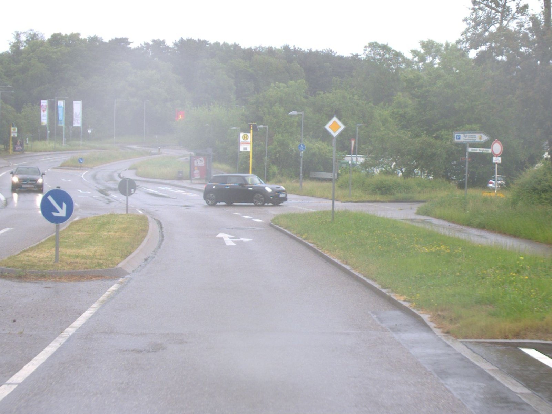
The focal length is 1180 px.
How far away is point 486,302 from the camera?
43.1 ft

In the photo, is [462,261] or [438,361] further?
[462,261]

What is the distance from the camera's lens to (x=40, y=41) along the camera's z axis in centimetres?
1951

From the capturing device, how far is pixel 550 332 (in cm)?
1115

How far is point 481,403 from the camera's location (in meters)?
8.29

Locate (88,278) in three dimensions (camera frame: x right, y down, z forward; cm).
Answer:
(-303, 114, 1913)

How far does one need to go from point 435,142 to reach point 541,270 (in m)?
43.3

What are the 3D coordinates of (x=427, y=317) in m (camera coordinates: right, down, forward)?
(1.68, 1.22, 13.06)

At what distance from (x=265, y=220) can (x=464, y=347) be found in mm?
28154

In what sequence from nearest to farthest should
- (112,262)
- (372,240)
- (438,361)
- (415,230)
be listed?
(438,361) → (112,262) → (372,240) → (415,230)

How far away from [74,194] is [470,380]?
11.4 meters

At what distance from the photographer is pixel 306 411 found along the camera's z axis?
27.0ft

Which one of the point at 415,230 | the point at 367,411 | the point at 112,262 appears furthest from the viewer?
the point at 415,230

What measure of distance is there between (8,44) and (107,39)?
1610 millimetres

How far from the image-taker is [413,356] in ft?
35.3

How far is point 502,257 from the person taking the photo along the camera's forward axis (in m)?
18.5

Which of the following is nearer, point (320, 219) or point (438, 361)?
point (438, 361)

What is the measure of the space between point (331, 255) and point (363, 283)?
5.55m

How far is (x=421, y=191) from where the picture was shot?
188ft

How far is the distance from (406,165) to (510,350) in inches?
1946

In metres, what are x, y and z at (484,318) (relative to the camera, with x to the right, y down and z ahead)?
(2.17, 1.16, 12.27)

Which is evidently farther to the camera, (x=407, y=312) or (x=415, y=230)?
(x=415, y=230)

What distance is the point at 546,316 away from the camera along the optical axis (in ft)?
39.0
